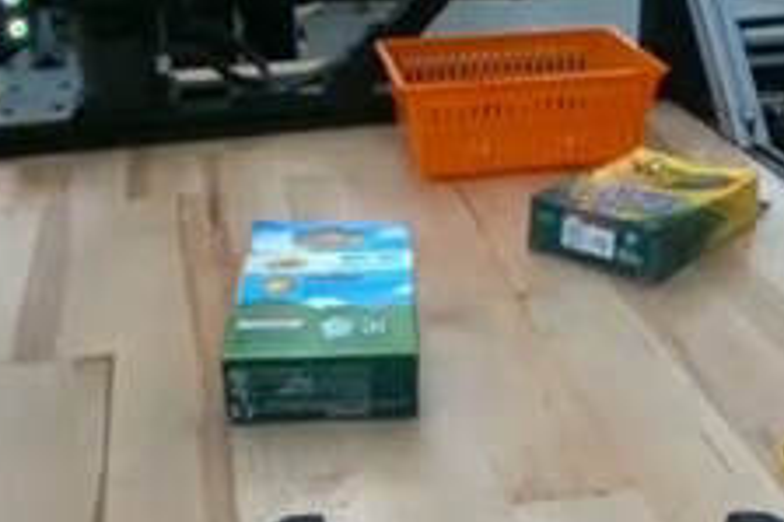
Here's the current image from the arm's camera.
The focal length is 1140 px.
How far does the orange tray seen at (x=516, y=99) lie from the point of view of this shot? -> 63.9 cm
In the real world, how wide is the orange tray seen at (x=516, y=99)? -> 14.9 cm
